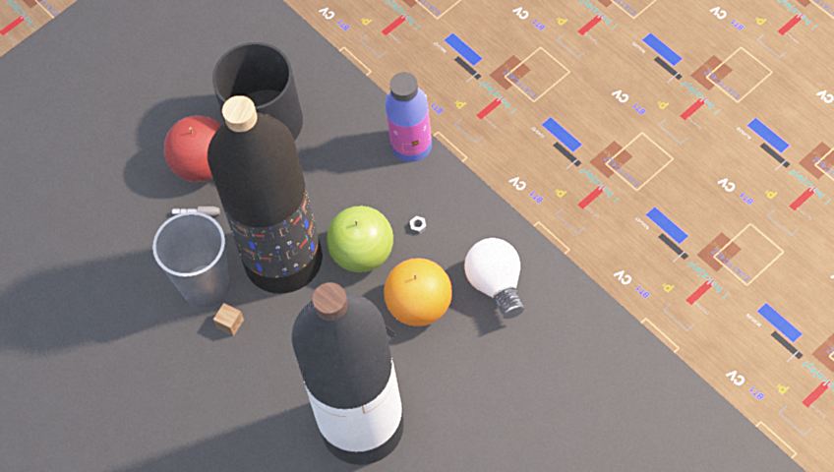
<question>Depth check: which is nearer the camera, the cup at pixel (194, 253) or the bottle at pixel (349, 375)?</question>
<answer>The bottle.</answer>
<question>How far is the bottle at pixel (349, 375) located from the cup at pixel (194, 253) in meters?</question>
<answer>Approximately 0.37 metres.</answer>
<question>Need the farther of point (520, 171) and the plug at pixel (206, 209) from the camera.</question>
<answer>Point (520, 171).</answer>
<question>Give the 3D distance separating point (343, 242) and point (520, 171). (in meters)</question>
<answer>Approximately 1.05 metres.</answer>
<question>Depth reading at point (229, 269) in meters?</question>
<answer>Approximately 1.87 metres.</answer>
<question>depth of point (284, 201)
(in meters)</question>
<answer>Approximately 1.69 metres.</answer>
